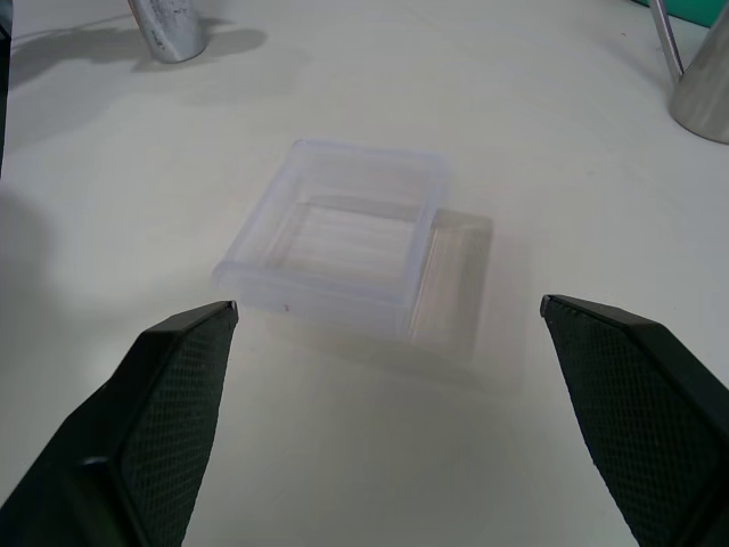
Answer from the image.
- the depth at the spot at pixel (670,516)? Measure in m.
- Approximately 0.063 meters.
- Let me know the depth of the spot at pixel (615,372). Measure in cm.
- Approximately 7.6 centimeters.
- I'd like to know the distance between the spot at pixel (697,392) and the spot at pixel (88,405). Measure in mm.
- Approximately 84 millimeters.
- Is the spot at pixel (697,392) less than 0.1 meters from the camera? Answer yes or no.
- Yes.
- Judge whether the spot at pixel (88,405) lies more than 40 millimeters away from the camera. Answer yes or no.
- Yes.
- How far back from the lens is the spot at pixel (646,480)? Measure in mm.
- Approximately 68 millimeters.
